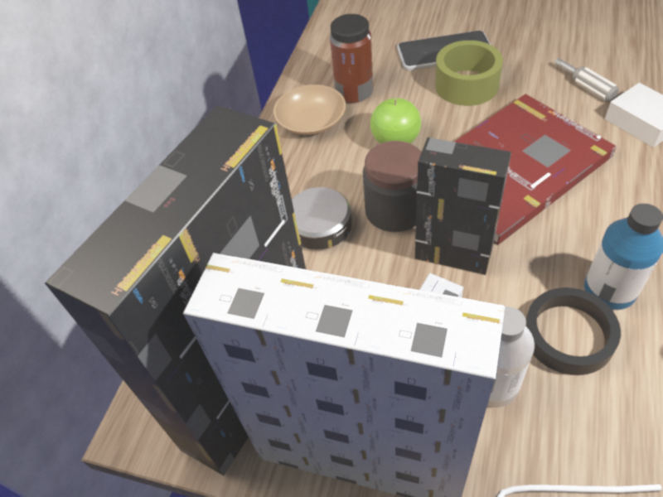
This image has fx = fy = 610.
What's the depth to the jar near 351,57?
88.5 cm
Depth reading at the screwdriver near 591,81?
90.6 cm
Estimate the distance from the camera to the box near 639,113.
83.9 cm
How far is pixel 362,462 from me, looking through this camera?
54.3 cm
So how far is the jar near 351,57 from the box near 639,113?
40.7 cm
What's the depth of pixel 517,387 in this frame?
61.2 cm
